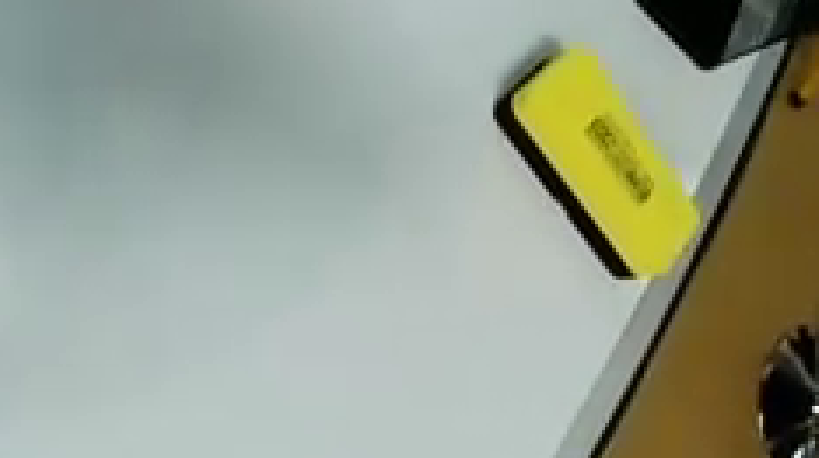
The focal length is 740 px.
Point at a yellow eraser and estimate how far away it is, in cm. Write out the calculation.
Position in the image: (565, 117)
Edge pixels: (534, 70), (670, 265)
Size in the image = sqrt((670 - 534)^2 + (265 - 70)^2) = 238 px
Physical size ≈ 11.2 cm
Depth = focal length * physical size / size in the image = 740 * 11.2 / 238 = 34.8 cm
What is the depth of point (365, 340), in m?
0.289
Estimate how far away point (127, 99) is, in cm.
25.5
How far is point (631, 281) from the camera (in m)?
0.365
